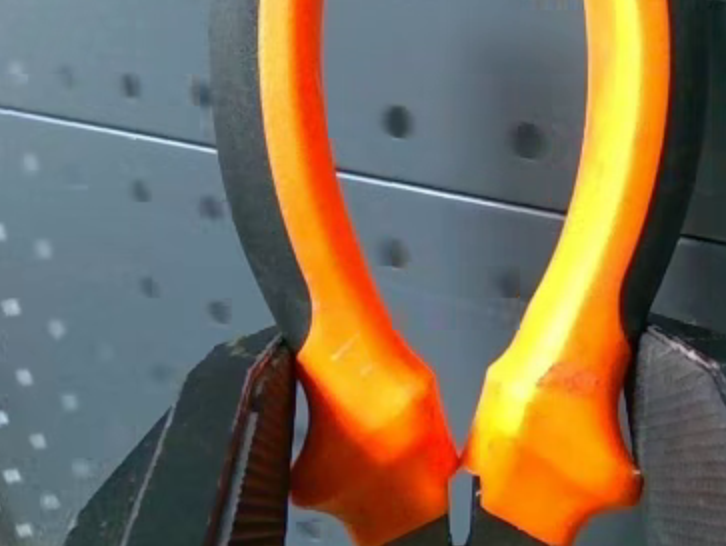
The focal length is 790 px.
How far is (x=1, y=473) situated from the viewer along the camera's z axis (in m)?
0.281

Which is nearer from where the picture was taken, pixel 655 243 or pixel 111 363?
pixel 655 243

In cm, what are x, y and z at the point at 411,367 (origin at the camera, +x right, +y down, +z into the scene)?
(0.5, 1.1, 8.8)

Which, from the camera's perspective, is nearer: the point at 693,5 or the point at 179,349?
the point at 693,5

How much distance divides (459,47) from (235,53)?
5.7 centimetres

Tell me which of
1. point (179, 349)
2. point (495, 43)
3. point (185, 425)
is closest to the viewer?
point (185, 425)

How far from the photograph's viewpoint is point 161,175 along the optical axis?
181 mm

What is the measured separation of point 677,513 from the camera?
7.9 centimetres

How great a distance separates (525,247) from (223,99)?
0.067m

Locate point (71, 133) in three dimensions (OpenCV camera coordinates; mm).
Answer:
(-72, -34, 196)

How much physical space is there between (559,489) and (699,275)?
0.163ft

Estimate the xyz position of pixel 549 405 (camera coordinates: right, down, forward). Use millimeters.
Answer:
(20, 14, 84)

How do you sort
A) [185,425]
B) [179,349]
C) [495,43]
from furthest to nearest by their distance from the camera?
1. [179,349]
2. [495,43]
3. [185,425]

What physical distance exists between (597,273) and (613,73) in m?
0.021

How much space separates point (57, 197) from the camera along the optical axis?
207 millimetres

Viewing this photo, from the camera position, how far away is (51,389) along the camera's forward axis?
242mm

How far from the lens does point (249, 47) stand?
0.269ft

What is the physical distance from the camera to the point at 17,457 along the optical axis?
270 mm

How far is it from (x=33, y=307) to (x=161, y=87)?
93 mm

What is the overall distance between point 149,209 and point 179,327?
30 mm

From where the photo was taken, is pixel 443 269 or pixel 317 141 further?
pixel 443 269

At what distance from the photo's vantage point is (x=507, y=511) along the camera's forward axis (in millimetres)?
88

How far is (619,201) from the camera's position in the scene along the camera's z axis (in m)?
0.082
